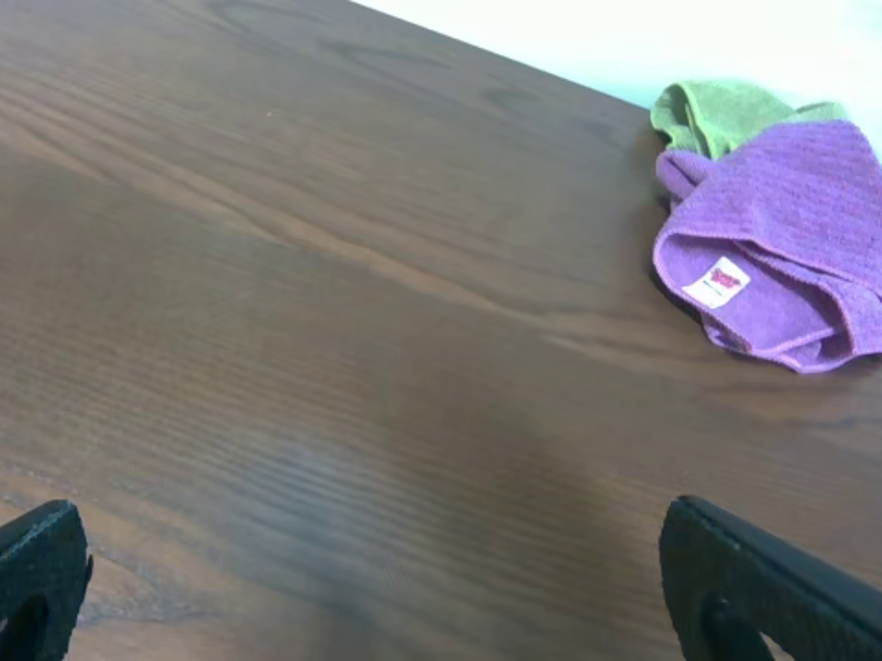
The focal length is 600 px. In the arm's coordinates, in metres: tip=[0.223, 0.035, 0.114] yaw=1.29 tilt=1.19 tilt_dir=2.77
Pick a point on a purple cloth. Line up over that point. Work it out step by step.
Purple cloth: pixel (833, 291)
Spot straight below the gripper: below the picture
Gap right in the picture ≈ 0.289 m
Gap up in the picture ≈ 0.208 m
Picture right, in the arm's axes = (cos(yaw), sin(yaw)) = (cos(1.29), sin(1.29)) = (0.277, 0.961)
Picture up, in the arm's axes = (-sin(yaw), cos(yaw)) = (-0.961, 0.277)
Move = gap right * picture right + gap up * picture up = 0.289 * (0.277, 0.961) + 0.208 * (-0.961, 0.277) = (-0.120, 0.335) m
Target = tip + move = (0.223, 0.035) + (-0.120, 0.335) = (0.103, 0.370) m
Distance to move = sqrt((-0.120)^2 + 0.335^2) = 0.356 m
Lined up before moving (within 0.02 m)? 0.356 >= 0.02, so no
